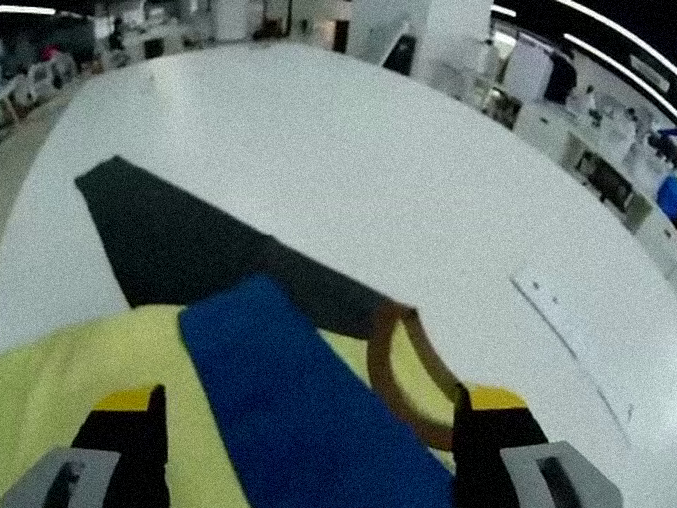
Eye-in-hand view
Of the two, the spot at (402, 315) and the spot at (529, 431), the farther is the spot at (402, 315).
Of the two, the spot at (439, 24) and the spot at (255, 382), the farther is the spot at (439, 24).
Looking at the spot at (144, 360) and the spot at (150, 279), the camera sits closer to the spot at (144, 360).
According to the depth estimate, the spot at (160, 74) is 0.759 m from the camera.
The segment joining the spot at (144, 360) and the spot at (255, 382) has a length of 0.087 m.
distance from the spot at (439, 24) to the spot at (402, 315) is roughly 2.736 m
